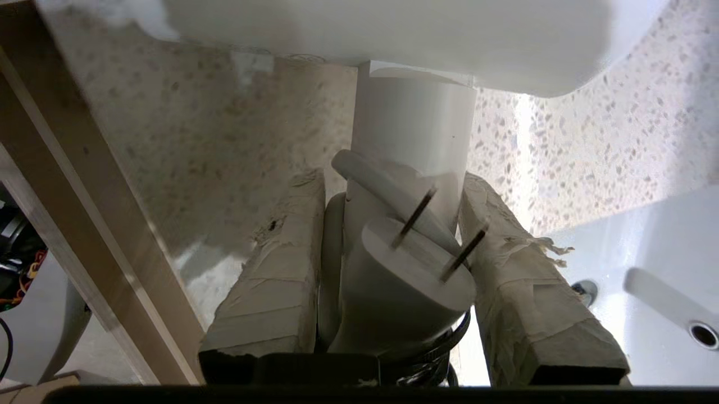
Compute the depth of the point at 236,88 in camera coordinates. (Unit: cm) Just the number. 14.8
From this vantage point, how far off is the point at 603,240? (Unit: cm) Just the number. 40.6
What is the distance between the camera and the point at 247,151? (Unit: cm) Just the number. 15.9
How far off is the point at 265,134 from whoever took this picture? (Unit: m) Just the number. 0.158
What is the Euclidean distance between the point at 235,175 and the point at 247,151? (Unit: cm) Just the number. 1.3
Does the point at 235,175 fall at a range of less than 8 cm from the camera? no
